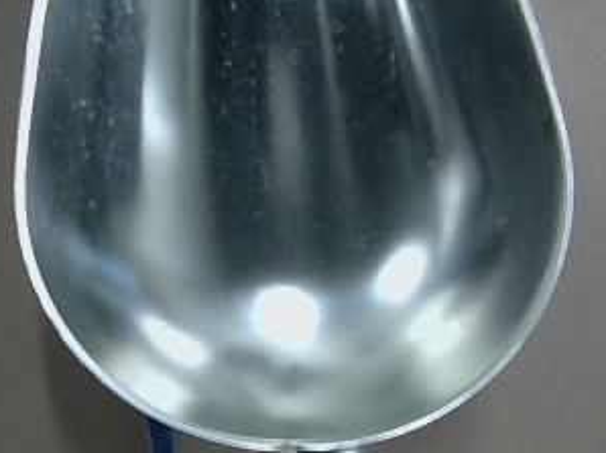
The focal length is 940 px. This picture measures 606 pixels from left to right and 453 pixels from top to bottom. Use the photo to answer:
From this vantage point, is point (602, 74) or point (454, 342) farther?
point (602, 74)

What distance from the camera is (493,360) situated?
19.5 centimetres

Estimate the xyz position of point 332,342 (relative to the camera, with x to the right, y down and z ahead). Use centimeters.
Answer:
(0.6, 2.4, 19.5)

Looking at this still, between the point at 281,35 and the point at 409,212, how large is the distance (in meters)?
0.05

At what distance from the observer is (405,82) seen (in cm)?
20.6

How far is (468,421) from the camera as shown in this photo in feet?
0.70

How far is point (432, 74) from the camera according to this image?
0.21 metres

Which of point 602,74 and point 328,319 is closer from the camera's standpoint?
point 328,319

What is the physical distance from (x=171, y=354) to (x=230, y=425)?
20mm

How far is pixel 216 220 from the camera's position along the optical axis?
0.20 m

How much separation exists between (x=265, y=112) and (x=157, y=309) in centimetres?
4.8

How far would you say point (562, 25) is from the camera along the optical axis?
21.7cm

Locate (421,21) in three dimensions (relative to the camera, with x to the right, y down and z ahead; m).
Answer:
(0.025, -0.044, 0.208)

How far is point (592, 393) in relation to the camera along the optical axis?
0.706ft

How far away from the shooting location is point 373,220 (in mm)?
200

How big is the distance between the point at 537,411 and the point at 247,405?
70mm

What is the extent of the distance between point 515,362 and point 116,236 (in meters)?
0.09

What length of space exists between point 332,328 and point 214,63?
0.06 metres

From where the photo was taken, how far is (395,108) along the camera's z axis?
20.5cm

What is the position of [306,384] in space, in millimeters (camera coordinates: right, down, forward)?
(1, 32, 190)
